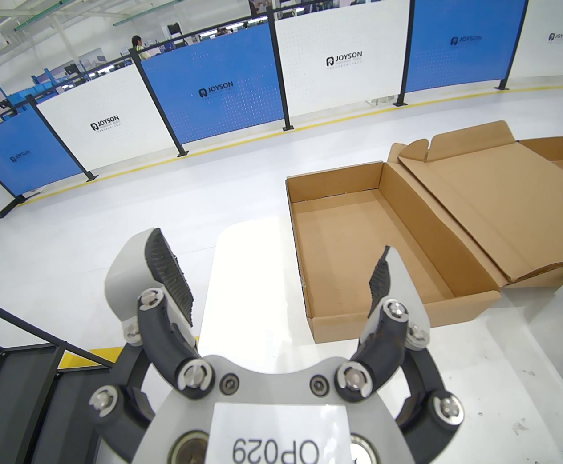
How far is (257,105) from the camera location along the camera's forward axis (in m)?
2.378

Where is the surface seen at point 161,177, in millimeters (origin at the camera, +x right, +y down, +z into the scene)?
(-1328, -606, 2275)

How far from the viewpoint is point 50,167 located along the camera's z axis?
252.0 cm

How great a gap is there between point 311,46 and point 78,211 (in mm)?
3032

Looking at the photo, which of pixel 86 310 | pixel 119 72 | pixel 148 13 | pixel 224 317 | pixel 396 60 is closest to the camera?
pixel 224 317

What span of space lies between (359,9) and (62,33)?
4350 mm

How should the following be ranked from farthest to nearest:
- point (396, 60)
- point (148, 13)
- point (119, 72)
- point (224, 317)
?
point (148, 13) → point (396, 60) → point (119, 72) → point (224, 317)

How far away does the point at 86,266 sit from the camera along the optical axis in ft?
5.009

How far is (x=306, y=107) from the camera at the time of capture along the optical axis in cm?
249.0

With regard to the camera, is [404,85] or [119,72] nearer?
[119,72]

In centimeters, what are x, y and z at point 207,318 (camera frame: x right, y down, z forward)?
(-11.6, 13.6, 32.6)

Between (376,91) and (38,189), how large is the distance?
190.43 inches

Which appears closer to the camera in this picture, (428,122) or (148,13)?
(428,122)

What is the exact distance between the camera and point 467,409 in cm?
20.7

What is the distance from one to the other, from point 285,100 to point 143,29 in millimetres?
2735

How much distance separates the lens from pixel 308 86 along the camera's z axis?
234.3 cm

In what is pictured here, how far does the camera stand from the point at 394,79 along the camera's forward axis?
2396 mm

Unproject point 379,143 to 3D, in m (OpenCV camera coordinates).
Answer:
(0.901, -0.816, 1.979)

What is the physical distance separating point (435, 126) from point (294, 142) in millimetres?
1369

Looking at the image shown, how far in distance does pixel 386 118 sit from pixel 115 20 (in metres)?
4.175

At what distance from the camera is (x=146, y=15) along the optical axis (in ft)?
9.246

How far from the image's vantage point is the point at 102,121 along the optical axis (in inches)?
88.73
